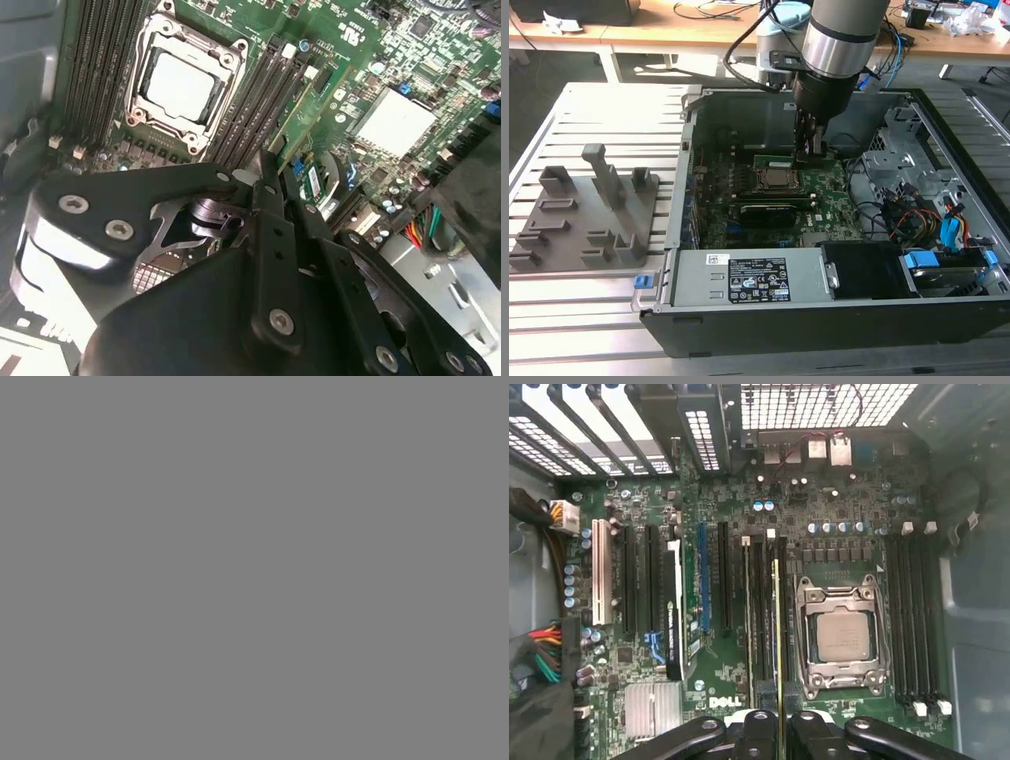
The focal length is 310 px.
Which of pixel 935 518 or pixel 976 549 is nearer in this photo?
pixel 976 549

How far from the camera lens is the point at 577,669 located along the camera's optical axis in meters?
0.252

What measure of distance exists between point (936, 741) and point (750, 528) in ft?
0.798

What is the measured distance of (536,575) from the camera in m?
0.239

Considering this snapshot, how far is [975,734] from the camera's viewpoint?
0.789 feet

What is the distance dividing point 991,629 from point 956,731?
0.334 feet

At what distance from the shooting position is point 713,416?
0.605 ft

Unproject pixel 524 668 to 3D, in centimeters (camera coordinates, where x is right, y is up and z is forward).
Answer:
(-16.1, -6.3, 21.1)

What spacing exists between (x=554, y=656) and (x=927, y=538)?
32.3 cm

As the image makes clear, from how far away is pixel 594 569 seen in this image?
251mm

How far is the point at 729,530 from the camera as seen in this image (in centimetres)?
27.1

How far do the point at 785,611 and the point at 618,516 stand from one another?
0.544 ft

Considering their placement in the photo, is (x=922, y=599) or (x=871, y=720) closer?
(x=871, y=720)

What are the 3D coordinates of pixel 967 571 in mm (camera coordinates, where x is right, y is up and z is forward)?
(168, 4, 246)

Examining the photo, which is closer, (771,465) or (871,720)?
(871,720)

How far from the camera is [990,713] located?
0.223 meters

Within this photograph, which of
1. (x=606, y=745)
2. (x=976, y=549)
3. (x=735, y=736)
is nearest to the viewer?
(x=735, y=736)

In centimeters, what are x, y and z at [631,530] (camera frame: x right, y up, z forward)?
(-10.8, 3.9, 26.3)

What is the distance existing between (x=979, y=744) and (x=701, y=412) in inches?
12.18

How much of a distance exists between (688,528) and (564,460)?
0.380 ft

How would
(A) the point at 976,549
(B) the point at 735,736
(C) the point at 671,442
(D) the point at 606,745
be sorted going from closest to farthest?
(B) the point at 735,736 < (C) the point at 671,442 < (A) the point at 976,549 < (D) the point at 606,745

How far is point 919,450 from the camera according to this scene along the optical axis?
0.277 m

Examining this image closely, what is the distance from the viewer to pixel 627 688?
9.83 inches
